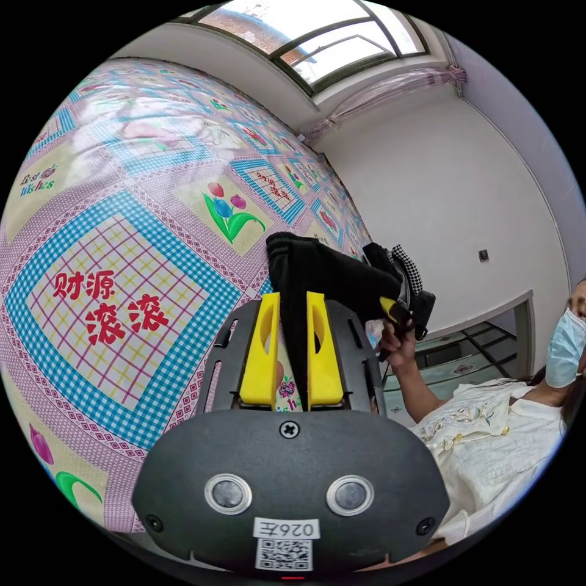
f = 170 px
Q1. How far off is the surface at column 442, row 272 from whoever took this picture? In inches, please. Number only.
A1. 44.4

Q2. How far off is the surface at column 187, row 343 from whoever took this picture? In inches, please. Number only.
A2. 6.9

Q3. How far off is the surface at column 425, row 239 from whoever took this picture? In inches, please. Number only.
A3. 46.2

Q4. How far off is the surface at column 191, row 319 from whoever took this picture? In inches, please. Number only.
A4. 7.5

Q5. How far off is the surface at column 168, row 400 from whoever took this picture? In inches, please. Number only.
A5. 5.3

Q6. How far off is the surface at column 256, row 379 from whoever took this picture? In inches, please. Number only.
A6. 2.7

